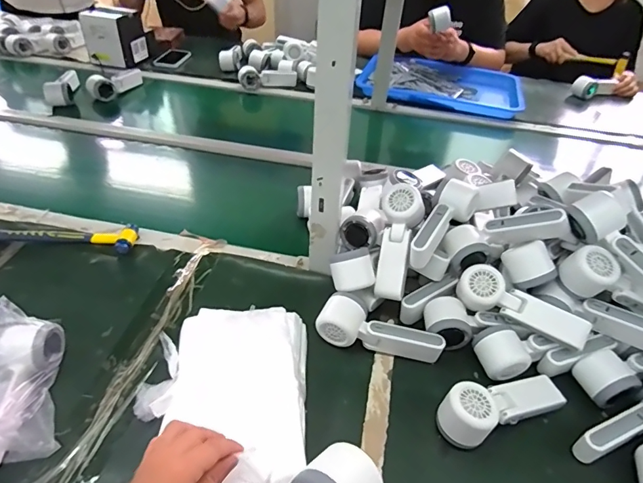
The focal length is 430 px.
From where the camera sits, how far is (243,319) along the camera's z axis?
1.857 ft

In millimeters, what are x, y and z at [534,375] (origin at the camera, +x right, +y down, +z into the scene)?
(276, 173, 557)

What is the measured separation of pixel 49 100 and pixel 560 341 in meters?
1.244

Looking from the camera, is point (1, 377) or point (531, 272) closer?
point (1, 377)

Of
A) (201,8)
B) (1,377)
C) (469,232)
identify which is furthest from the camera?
(201,8)

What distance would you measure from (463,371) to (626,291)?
0.227m

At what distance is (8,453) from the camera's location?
1.516 ft

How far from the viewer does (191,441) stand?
15.31 inches

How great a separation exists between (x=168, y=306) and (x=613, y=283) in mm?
600

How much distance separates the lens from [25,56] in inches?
52.80

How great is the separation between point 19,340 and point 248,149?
60.2 cm

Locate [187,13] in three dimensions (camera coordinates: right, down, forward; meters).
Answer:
(-0.519, -0.883, 1.663)

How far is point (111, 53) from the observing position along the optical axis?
1.264m

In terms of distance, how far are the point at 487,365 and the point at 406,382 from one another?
10.5 centimetres

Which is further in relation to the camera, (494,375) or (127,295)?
(127,295)

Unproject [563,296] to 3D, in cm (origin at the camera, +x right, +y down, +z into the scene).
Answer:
(32.7, 7.4, 58.2)

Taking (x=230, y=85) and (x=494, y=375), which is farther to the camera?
(x=230, y=85)

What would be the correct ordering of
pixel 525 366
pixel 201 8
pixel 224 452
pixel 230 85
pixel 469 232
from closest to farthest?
pixel 224 452 → pixel 525 366 → pixel 469 232 → pixel 230 85 → pixel 201 8

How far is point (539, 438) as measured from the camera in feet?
1.690

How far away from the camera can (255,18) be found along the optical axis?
170.2 cm

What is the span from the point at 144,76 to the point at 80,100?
0.631 feet

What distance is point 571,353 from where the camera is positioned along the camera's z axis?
554 mm

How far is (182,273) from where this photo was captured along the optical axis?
2.228 feet
